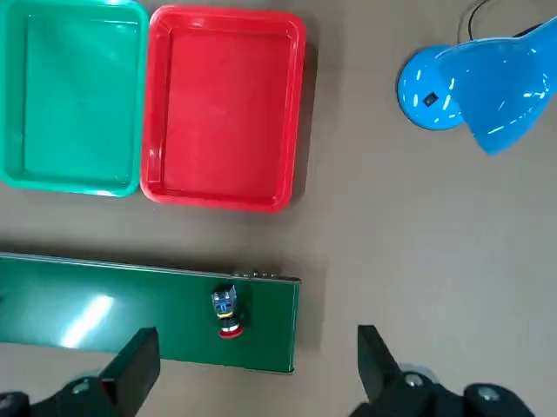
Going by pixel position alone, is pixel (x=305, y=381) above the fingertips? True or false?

false

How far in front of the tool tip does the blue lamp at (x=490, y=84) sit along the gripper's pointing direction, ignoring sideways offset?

14.4 cm

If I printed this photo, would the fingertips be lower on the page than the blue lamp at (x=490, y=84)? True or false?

true

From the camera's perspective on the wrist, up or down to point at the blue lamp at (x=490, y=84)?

up

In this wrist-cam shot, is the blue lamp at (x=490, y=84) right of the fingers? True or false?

true

